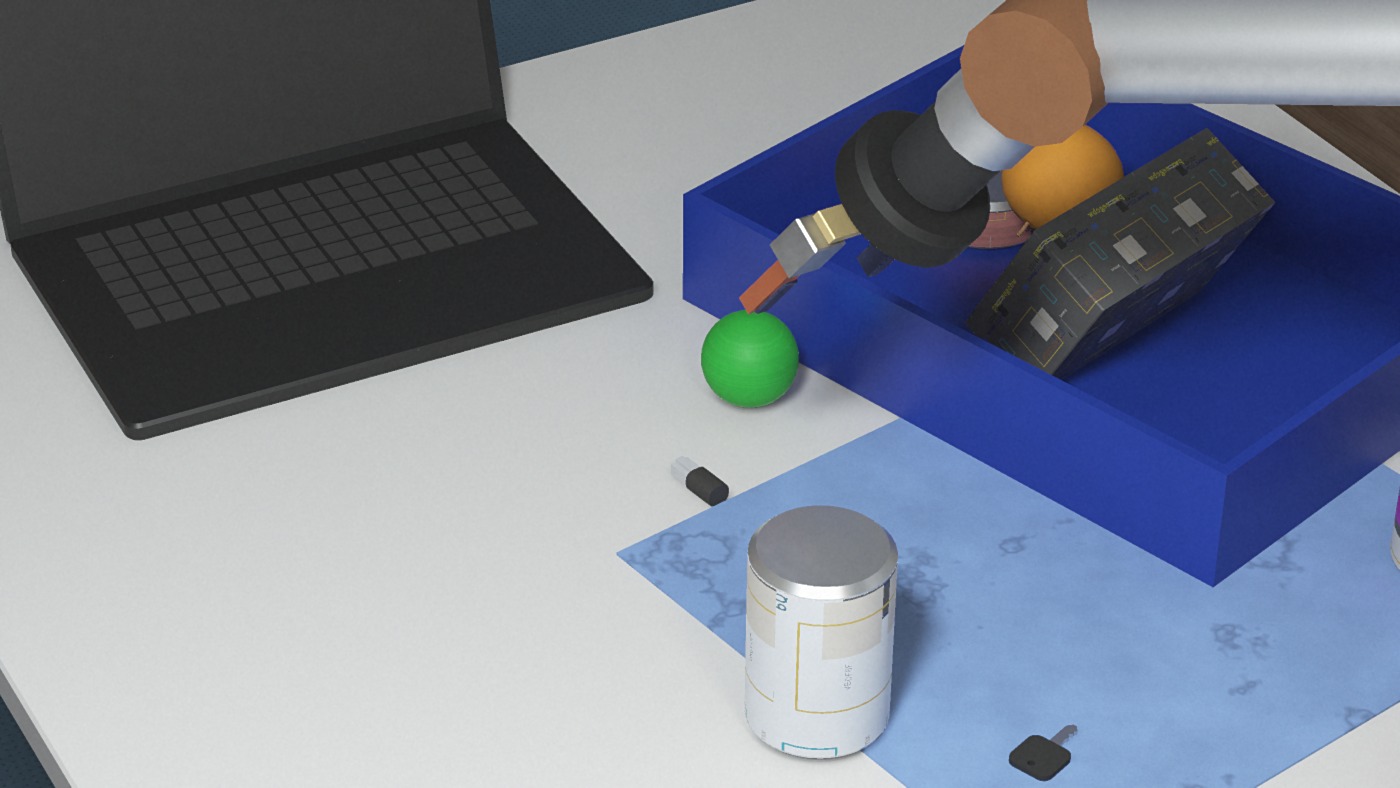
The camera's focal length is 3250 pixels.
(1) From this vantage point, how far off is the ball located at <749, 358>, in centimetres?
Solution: 185 cm
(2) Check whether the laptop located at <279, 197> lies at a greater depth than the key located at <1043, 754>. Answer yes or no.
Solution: Yes
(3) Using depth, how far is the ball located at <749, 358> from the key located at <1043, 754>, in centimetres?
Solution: 33 cm
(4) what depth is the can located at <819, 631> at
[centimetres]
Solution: 158 cm
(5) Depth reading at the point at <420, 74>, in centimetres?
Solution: 210 cm
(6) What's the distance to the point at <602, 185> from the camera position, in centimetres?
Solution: 209 cm
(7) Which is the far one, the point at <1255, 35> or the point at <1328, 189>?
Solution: The point at <1328, 189>
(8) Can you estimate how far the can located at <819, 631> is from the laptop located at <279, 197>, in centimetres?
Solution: 62 cm
